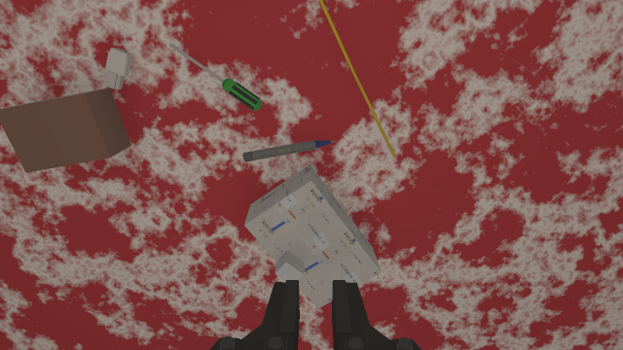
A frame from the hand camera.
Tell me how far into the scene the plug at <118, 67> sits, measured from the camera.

12.7 inches

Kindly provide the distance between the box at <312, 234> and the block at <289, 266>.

1.5 inches

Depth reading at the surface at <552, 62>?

13.5 inches

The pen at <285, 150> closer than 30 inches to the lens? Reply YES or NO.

YES

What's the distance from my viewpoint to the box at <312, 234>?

13.8 inches

